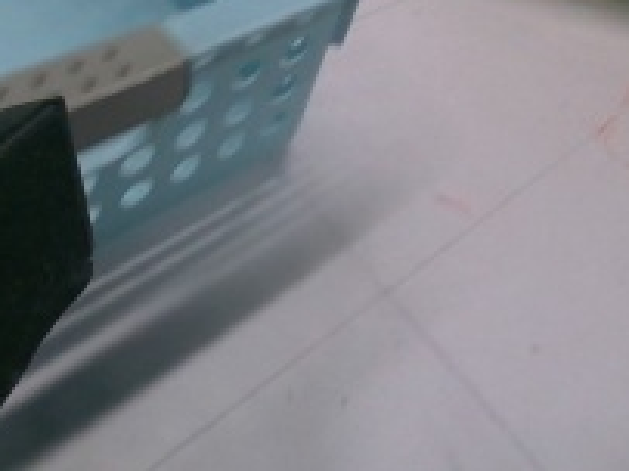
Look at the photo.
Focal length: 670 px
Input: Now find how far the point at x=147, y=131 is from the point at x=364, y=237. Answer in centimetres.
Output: In the real scene, the point at x=364, y=237 and the point at x=147, y=131 are separated by 8.0 centimetres, point to point.
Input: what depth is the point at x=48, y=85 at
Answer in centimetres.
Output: Looking through the camera, the point at x=48, y=85 is about 11.3 centimetres away.
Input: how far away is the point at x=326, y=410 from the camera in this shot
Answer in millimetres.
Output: In this image, the depth of the point at x=326, y=410 is roughly 181 millimetres.
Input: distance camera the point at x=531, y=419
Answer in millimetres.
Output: From the viewpoint of this photo, the point at x=531, y=419 is 189 millimetres away.
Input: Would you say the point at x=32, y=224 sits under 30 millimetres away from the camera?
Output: No
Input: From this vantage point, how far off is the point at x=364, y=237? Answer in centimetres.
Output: The point at x=364, y=237 is at a depth of 21.0 centimetres.
